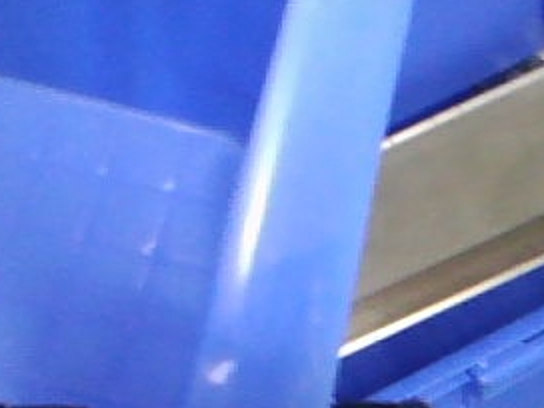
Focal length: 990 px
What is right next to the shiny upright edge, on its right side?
a grey-beige strip with pale edges
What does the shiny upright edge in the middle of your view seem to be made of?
It seems to be made of smooth, glossy plastic.
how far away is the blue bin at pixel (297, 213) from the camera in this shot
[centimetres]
10.9
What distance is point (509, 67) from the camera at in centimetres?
32.2
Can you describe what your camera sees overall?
This is a blurry close-up dominated by blue, bin-like surfaces, with a shiny lighter edge running from top to bottom near the middle. To the left is a flat panel with faint grid lines. On the right, a slanted grey-beige strip with pale edges sits between darker blue areas.
